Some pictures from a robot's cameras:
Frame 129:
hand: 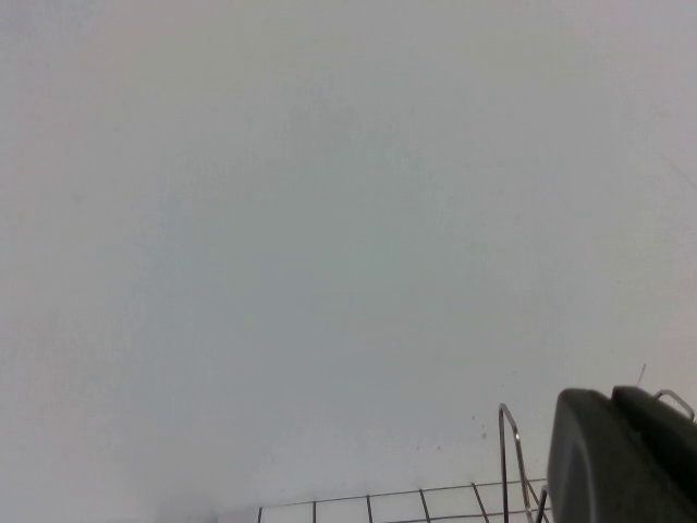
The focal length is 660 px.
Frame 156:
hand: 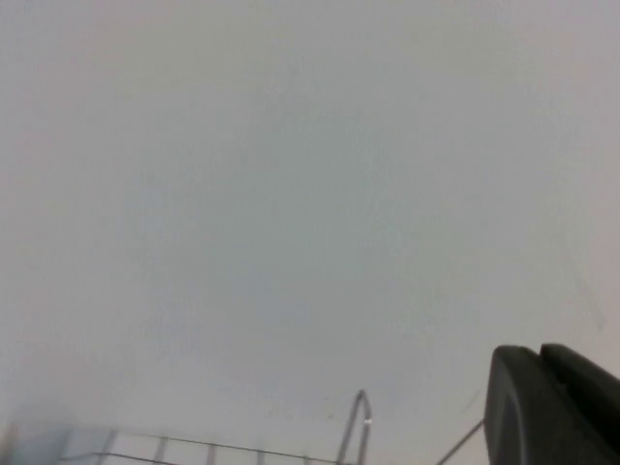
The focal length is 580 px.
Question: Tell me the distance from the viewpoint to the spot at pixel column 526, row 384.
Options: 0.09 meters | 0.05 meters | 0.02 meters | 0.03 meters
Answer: 0.09 meters

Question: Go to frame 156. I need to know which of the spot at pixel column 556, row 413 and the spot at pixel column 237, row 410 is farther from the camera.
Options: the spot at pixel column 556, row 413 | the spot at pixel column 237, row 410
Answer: the spot at pixel column 237, row 410

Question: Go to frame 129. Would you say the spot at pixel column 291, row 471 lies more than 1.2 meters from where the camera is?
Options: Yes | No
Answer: No

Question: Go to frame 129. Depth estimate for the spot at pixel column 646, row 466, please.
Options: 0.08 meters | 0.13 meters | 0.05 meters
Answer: 0.08 meters

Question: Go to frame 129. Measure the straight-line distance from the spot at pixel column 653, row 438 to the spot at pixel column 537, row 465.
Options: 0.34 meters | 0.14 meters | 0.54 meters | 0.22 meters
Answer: 0.54 meters

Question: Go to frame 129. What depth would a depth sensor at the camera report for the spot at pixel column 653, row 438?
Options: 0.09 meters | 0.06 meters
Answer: 0.09 meters

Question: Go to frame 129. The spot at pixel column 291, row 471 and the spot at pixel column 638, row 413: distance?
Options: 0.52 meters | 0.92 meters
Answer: 0.52 meters

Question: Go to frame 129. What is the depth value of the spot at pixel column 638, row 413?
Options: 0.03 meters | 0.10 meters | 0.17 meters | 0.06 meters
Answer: 0.10 meters

